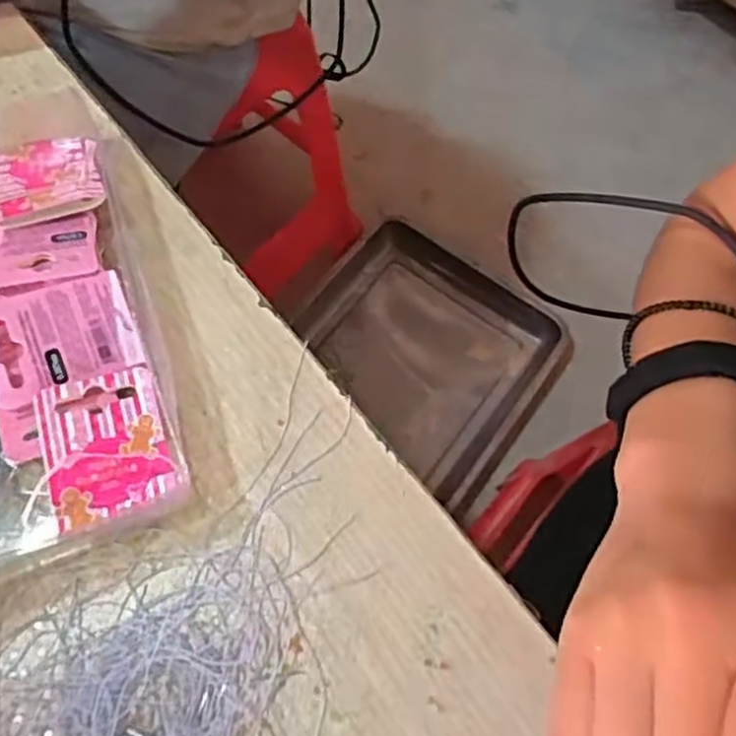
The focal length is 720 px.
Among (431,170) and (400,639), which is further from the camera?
(431,170)

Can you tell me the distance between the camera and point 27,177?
322 millimetres

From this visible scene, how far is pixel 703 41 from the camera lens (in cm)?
127.3

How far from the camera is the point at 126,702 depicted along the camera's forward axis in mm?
266

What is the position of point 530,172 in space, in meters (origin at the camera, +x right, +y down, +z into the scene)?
(0.274, -0.338, 1.196)

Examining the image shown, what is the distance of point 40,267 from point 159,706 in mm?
174

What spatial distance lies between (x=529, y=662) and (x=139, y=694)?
13.6 cm

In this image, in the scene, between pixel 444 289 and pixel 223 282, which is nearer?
pixel 223 282

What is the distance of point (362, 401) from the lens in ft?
3.404

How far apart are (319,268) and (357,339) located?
126mm

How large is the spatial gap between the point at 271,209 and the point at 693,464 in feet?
2.837

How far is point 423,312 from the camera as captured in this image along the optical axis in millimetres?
1069

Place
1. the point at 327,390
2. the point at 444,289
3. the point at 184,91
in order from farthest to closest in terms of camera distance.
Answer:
the point at 444,289 > the point at 184,91 > the point at 327,390

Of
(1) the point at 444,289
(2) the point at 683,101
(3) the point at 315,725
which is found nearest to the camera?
(3) the point at 315,725

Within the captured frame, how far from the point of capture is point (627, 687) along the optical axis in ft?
0.663

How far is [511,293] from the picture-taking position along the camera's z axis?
1065mm

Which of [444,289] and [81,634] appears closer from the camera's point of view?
[81,634]

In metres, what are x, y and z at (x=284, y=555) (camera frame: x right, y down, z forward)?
(-0.032, 0.068, 0.289)

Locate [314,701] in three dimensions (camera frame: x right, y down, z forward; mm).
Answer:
(-19, 112, 273)

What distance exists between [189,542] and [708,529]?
181mm

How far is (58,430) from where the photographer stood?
0.915 feet

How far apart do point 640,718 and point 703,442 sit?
10.4 centimetres

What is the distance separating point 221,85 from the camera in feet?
1.889
